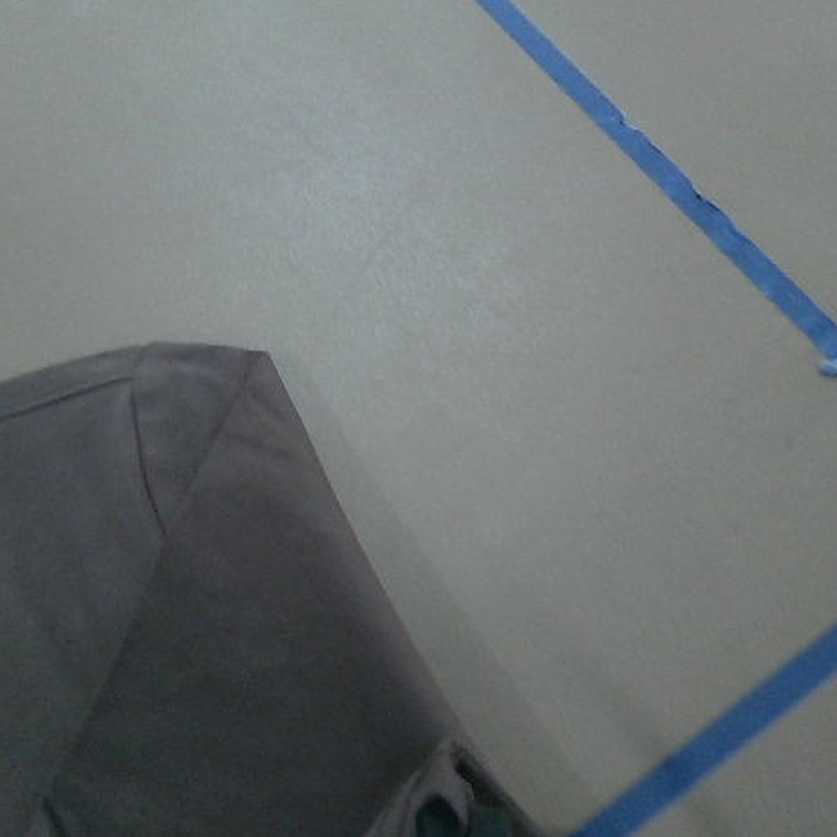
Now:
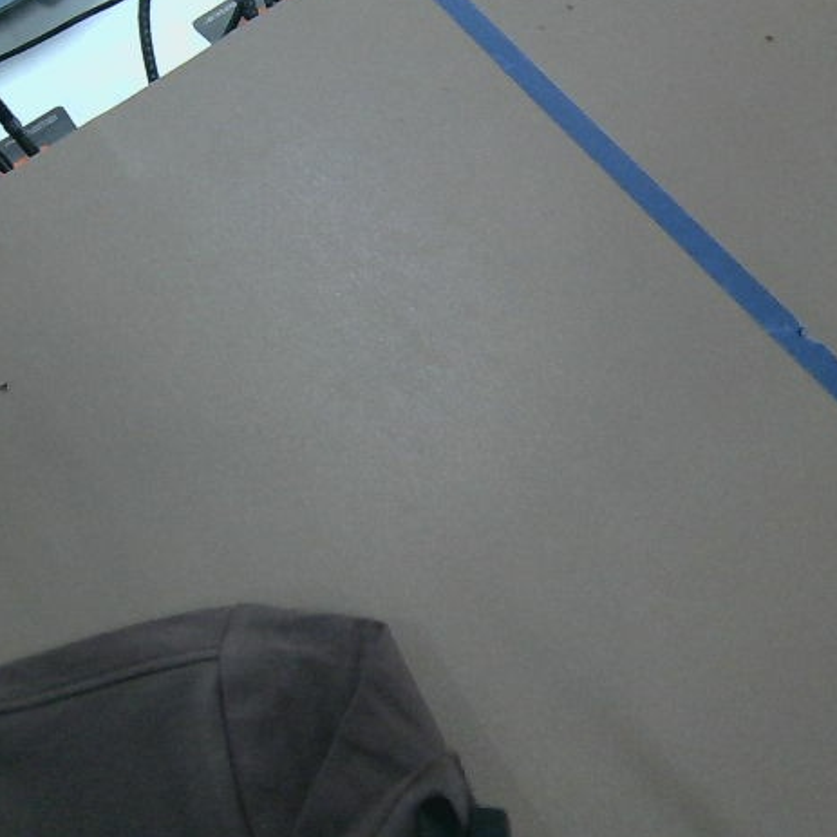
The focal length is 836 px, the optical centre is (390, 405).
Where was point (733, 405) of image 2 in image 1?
[561, 180]
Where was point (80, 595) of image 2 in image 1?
[26, 340]
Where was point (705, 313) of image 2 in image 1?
[546, 109]
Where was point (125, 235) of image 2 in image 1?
[71, 63]
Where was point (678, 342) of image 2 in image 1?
[522, 132]
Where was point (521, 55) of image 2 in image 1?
out of view
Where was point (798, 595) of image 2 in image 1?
[598, 322]
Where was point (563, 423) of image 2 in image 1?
[421, 198]
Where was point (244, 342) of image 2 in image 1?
[166, 144]
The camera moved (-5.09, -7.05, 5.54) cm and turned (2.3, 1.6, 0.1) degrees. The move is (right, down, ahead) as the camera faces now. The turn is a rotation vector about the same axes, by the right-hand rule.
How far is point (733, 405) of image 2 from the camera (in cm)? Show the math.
Same point in image 1: (561, 180)
Lens distortion: small
Corrected for the turn = (561, 180) rotated by (-2.3, -1.6, -0.1) degrees = (535, 216)
Shift in x = 535 - 733 = -198 px
Pixels from centre = 535 - 390 = 145 px
Depth = (focal length · move right - pixels from centre · move ahead) / shift = (836 · (-5.09) - 145 · 5.54) / (-198) = (-4255.24 - 803.3) / (-198) = -5058.54 / (-198) = 25.5 cm
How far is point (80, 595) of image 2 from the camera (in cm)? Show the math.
Same point in image 1: (26, 340)
Lens distortion: small
Corrected for the turn = (26, 340) rotated by (-2.3, -1.6, -0.1) degrees = (-1, 374)
Shift in y = 374 - 595 = -221 px
Pixels from centre = 374 - 405 = -31 px
Depth = (focal length · move down - pixels from centre · move ahead) / shift = (836 · (-7.05) - (-31) · 5.54) / (-221) = (-5893.8 - (-171.74)) / (-221) = -5722.06 / (-221) = 25.9 cm
